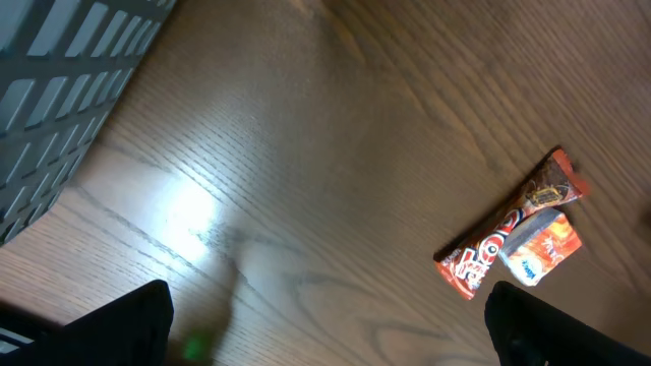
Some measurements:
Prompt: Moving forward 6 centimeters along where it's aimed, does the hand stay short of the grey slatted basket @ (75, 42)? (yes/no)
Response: yes

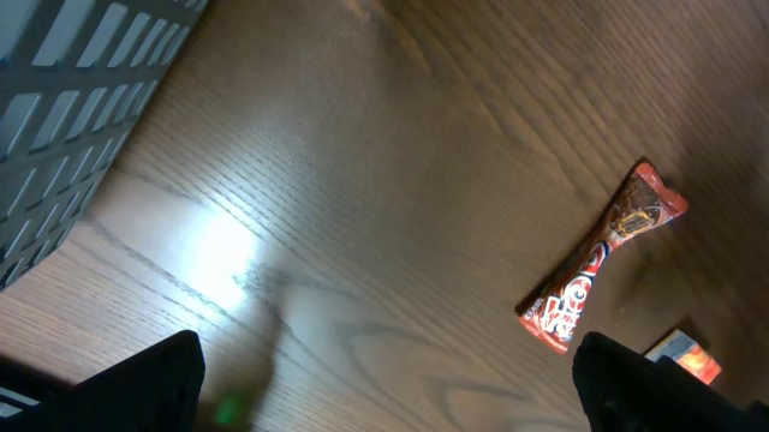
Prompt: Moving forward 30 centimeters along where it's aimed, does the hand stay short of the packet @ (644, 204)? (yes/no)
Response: no

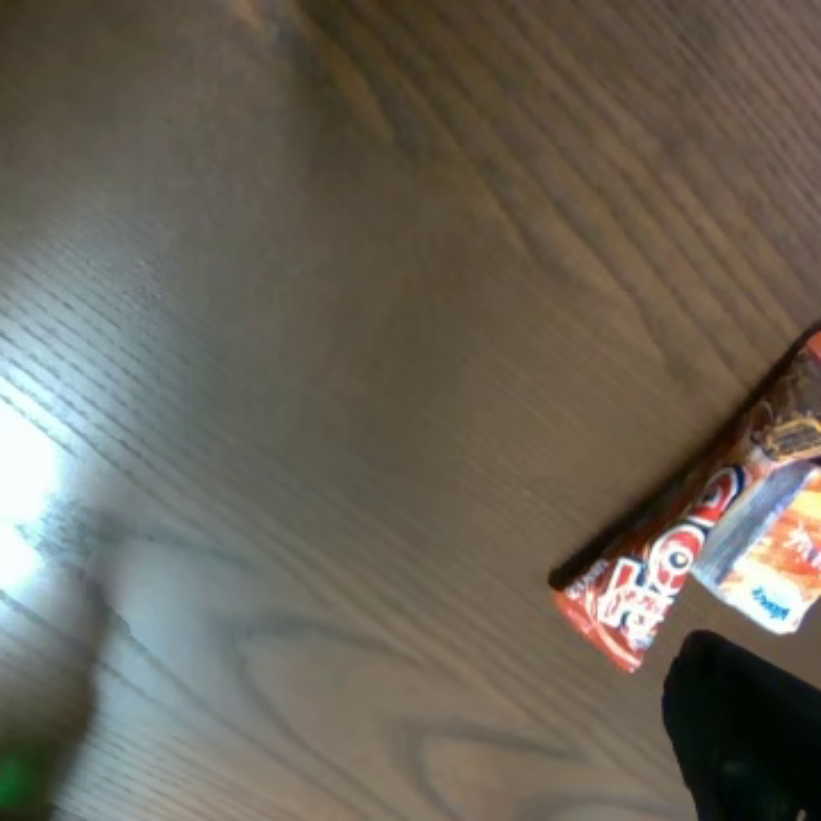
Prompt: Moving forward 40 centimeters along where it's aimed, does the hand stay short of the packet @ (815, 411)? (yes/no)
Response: no

